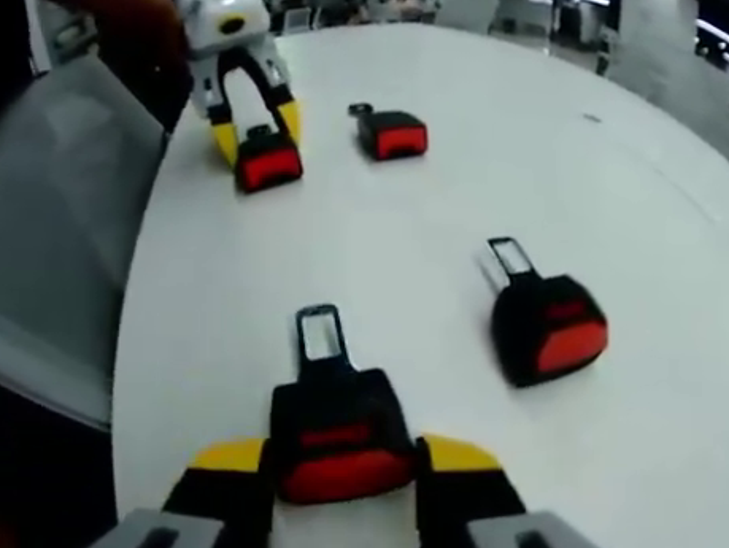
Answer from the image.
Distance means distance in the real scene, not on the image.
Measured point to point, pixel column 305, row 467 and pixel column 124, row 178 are 343 millimetres apart.
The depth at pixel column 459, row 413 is 129 millimetres.
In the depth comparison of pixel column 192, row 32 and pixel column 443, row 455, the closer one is pixel column 443, row 455.
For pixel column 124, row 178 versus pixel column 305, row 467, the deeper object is pixel column 124, row 178.
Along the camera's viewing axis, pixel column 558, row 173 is 263 millimetres out.
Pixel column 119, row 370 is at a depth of 145 millimetres.
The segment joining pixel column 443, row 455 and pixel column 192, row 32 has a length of 338 millimetres.
